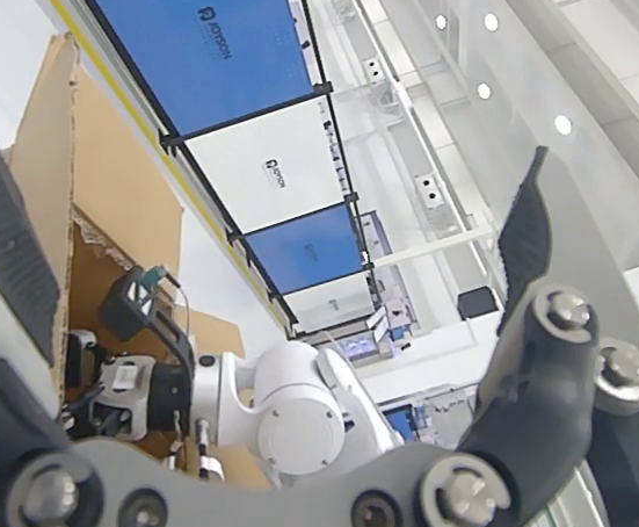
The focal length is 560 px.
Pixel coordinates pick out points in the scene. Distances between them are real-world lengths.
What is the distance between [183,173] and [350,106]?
3.814 m

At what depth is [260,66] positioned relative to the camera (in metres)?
3.104

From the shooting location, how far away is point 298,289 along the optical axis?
5.598 meters

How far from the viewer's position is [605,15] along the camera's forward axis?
5.173 m

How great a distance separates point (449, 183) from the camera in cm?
710.6

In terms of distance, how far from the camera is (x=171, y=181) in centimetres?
346.2

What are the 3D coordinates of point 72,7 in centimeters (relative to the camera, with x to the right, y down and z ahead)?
(-119.8, -121.8, 239.5)

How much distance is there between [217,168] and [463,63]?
15.684 ft

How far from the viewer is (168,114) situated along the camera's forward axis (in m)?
3.245

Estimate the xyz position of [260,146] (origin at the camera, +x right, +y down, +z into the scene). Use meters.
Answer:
(-0.393, -0.788, 3.742)

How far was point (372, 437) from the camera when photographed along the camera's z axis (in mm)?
512

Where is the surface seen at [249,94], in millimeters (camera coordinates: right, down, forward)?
(-415, -1024, 3284)

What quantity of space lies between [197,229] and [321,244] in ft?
5.119

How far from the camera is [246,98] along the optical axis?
3298 millimetres

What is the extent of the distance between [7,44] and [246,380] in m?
1.893

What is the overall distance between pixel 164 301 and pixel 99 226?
0.296 ft

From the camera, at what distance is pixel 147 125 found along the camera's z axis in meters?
3.171
